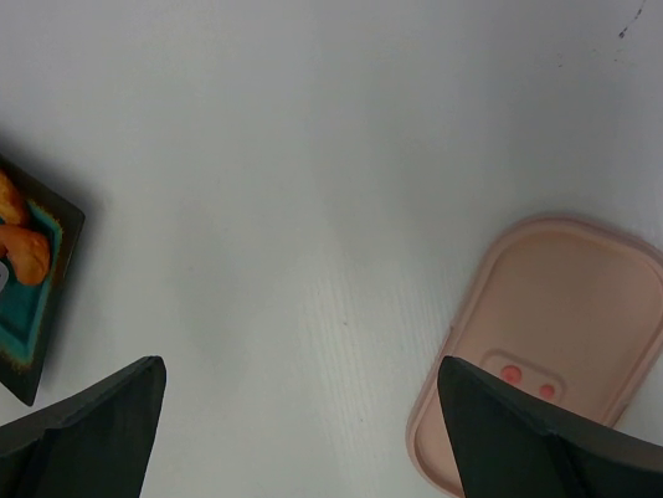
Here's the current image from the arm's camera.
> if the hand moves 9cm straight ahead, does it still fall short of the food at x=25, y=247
yes
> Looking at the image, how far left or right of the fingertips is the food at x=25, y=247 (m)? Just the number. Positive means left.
0.228
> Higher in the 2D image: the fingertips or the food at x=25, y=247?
the food at x=25, y=247
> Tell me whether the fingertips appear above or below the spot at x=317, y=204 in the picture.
below
